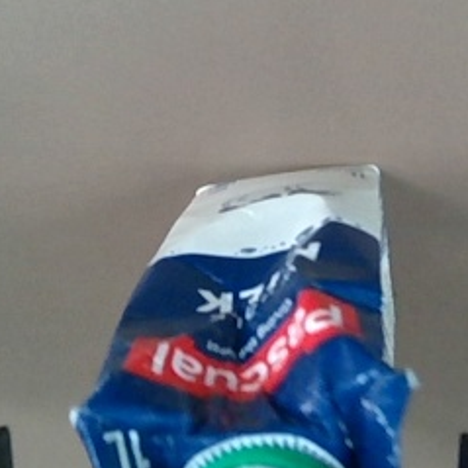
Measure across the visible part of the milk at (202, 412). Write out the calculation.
True size ≈ 5.7 cm
Edges: (71, 420), (407, 402)
Size in the image = sqrt((407 - 71)^2 + (420 - 402)^2) = 336 px
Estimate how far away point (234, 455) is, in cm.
12.5
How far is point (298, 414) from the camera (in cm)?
13.1
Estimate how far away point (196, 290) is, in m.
0.178
